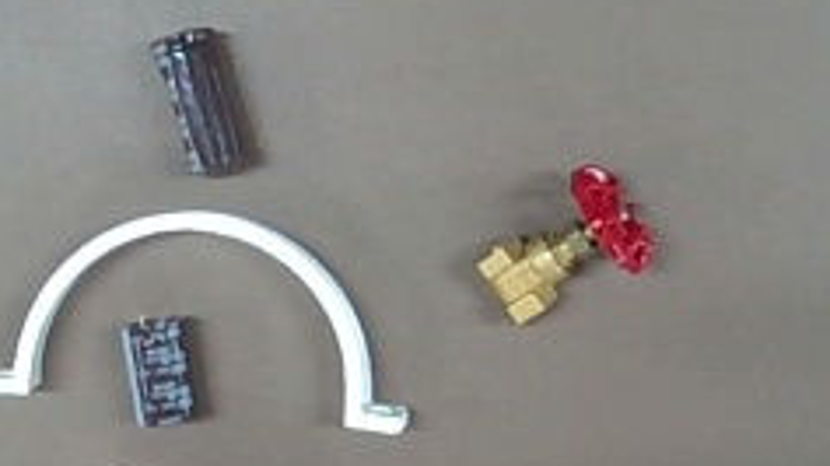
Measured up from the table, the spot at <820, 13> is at 0.000 m.
